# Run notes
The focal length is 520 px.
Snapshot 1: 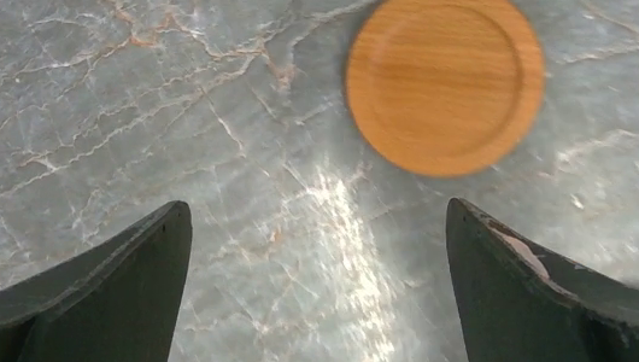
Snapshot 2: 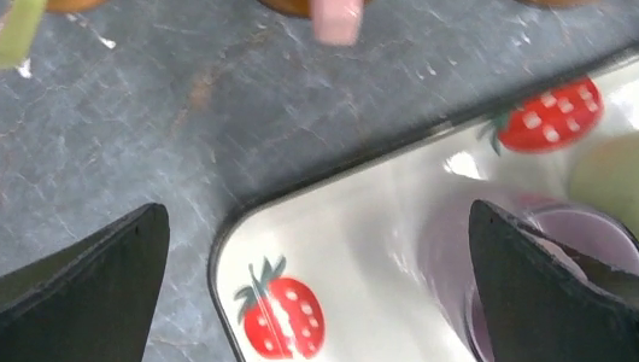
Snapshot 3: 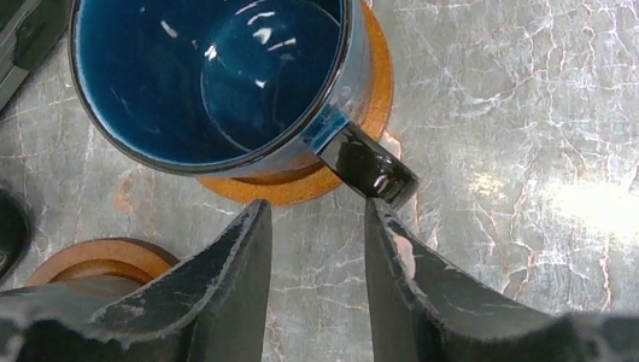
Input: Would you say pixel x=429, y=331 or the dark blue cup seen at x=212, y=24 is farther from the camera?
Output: The dark blue cup seen at x=212, y=24
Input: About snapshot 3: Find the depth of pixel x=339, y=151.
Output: Roughly 16 centimeters
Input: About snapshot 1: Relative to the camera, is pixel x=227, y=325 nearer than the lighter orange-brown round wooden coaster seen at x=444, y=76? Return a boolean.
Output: False
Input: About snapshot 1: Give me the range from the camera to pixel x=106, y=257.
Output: Roughly 10 centimeters
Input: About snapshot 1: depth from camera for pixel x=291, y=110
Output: Roughly 26 centimeters
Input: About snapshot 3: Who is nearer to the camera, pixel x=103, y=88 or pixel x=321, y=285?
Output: Pixel x=103, y=88
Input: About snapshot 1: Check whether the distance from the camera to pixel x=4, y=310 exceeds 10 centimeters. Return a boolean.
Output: False
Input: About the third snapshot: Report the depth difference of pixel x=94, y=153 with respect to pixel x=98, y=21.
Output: Roughly 10 centimeters
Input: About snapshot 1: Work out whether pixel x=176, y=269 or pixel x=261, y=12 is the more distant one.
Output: Pixel x=261, y=12
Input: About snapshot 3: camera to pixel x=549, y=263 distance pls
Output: Roughly 22 centimeters
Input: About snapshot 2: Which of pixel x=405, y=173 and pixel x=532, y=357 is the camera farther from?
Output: Pixel x=405, y=173
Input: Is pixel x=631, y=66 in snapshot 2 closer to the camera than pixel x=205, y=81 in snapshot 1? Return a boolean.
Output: False
